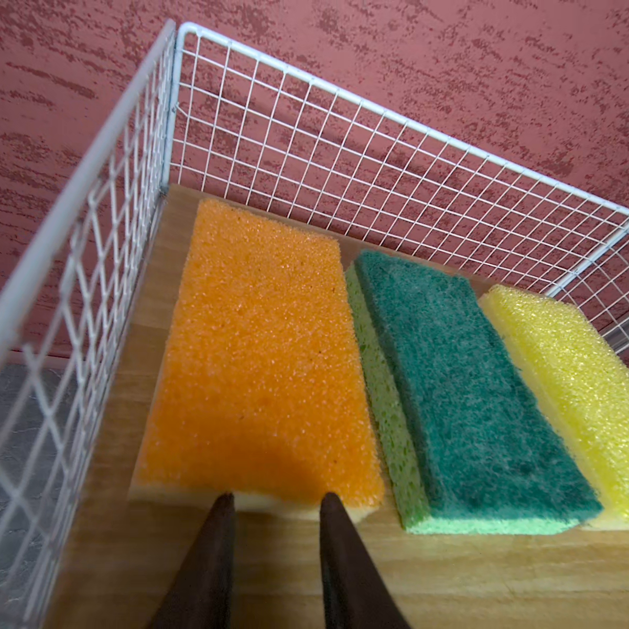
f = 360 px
From the camera's view, which side of the orange sponge located at 258,426 should I push, right or left, to slide it away from the green sponge located at 502,481?
Right.
If the orange sponge located at 258,426 tows the green sponge located at 502,481 behind it, which way is the pair heading in the image, left or right?
Left.
